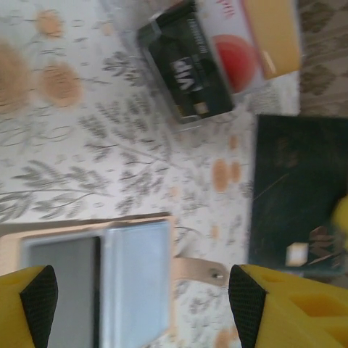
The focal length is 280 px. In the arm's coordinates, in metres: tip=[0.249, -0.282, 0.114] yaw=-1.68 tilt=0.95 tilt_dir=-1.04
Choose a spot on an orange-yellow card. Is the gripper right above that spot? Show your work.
Orange-yellow card: at (274, 33)
Going straight down, the gripper lands at: (22, 244)
Gap right in the picture ≈ 0.151 m
Gap up in the picture ≈ 0.145 m
Picture right, in the arm's axes = (cos(yaw), sin(yaw)) = (cos(-1.68), sin(-1.68)) = (-0.109, -0.994)
Picture up, in the arm's axes = (-sin(yaw), cos(yaw)) = (0.994, -0.109)
Move = gap right · picture right + gap up · picture up = 0.151 · (-0.109, -0.994) + 0.145 · (0.994, -0.109) = (0.128, -0.166) m
Target = tip + move = (0.249, -0.282) + (0.128, -0.166) = (0.377, -0.448) m
Distance to move = √(0.128² + (-0.166)²) = 0.210 m
Lined up (within 0.02 m)? 0.210 ≥ 0.02, so no
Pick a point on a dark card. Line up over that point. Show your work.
Dark card: at (296, 182)
Going straight down, the gripper lands at: (22, 244)
Gap right in the picture ≈ 0.096 m
Gap up in the picture ≈ 0.032 m
Picture right, in the arm's axes = (cos(yaw), sin(yaw)) = (cos(-1.68), sin(-1.68)) = (-0.109, -0.994)
Picture up, in the arm's axes = (-sin(yaw), cos(yaw)) = (0.994, -0.109)
Move = gap right · picture right + gap up · picture up = 0.096 · (-0.109, -0.994) + 0.032 · (0.994, -0.109) = (0.021, -0.099) m
Target = tip + move = (0.249, -0.282) + (0.021, -0.099) = (0.270, -0.381) m
Distance to move = √(0.021² + (-0.099)²) = 0.101 m
Lined up before the move (within 0.02 m)? 0.101 ≥ 0.02, so no
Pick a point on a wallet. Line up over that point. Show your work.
Wallet: at (130, 275)
Going straight down, the gripper lands at: (22, 244)
Gap right in the picture ≈ 0.084 m
Gap up in the picture ≈ -0.036 m
Picture right, in the arm's axes = (cos(yaw), sin(yaw)) = (cos(-1.68), sin(-1.68)) = (-0.109, -0.994)
Picture up, in the arm's axes = (-sin(yaw), cos(yaw)) = (0.994, -0.109)
Move = gap right · picture right + gap up · picture up = 0.084 · (-0.109, -0.994) + (-0.036) · (0.994, -0.109) = (-0.045, -0.080) m
Target = tip + move = (0.249, -0.282) + (-0.045, -0.080) = (0.204, -0.362) m
Distance to move = √((-0.045)² + (-0.080)²) = 0.092 m
Lined up before the move (within 0.02 m)? 0.092 ≥ 0.02, so no
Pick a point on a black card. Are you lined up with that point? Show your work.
Black card: at (190, 69)
Going straight down, the gripper lands at: (22, 244)
Gap right in the picture ≈ 0.119 m
Gap up in the picture ≈ 0.124 m
Picture right, in the arm's axes = (cos(yaw), sin(yaw)) = (cos(-1.68), sin(-1.68)) = (-0.109, -0.994)
Picture up, in the arm's axes = (-sin(yaw), cos(yaw)) = (0.994, -0.109)
Move = gap right · picture right + gap up · picture up = 0.119 · (-0.109, -0.994) + 0.124 · (0.994, -0.109) = (0.110, -0.132) m
Target = tip + move = (0.249, -0.282) + (0.110, -0.132) = (0.359, -0.414) m
Distance to move = √(0.110² + (-0.132)²) = 0.172 m
Lined up (within 0.02 m)? 0.172 ≥ 0.02, so no
